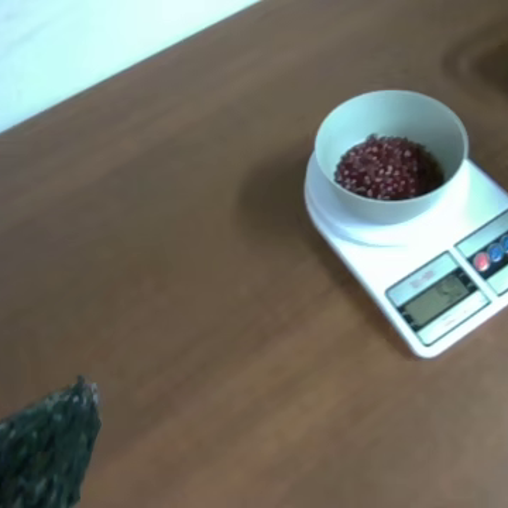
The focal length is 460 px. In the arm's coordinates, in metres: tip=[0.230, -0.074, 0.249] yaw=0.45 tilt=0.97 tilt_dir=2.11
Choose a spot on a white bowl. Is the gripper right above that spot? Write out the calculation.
White bowl: at (400, 113)
Spot straight below the gripper: (361, 483)
Offset right in the picture ≈ 0.047 m
Offset up in the picture ≈ 0.290 m
Picture right, in the arm's axes = (cos(yaw), sin(yaw)) = (cos(0.45), sin(0.45)) = (0.900, 0.435)
Picture up, in the arm's axes = (-sin(yaw), cos(yaw)) = (-0.435, 0.900)
Move = offset right · picture right + offset up · picture up = 0.047 · (0.900, 0.435) + 0.290 · (-0.435, 0.900) = (-0.084, 0.281) m
Goal = tip + move = (0.230, -0.074) + (-0.084, 0.281) = (0.146, 0.207) m
Distance to move = √((-0.084)² + 0.281²) = 0.293 m
Lined up (within 0.02 m)? 0.293 ≥ 0.02, so no
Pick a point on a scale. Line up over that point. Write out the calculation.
Scale: at (445, 265)
Spot straight below the gripper: (361, 483)
Offset right in the picture ≈ 0.075 m
Offset up in the picture ≈ 0.160 m
Picture right, in the arm's axes = (cos(yaw), sin(yaw)) = (cos(0.45), sin(0.45)) = (0.900, 0.435)
Picture up, in the arm's axes = (-sin(yaw), cos(yaw)) = (-0.435, 0.900)
Move = offset right · picture right + offset up · picture up = 0.075 · (0.900, 0.435) + 0.160 · (-0.435, 0.900) = (-0.002, 0.177) m
Goal = tip + move = (0.230, -0.074) + (-0.002, 0.177) = (0.228, 0.103) m
Distance to move = √((-0.002)² + 0.177²) = 0.177 m
Lined up already (within 0.02 m)? 0.177 ≥ 0.02, so no
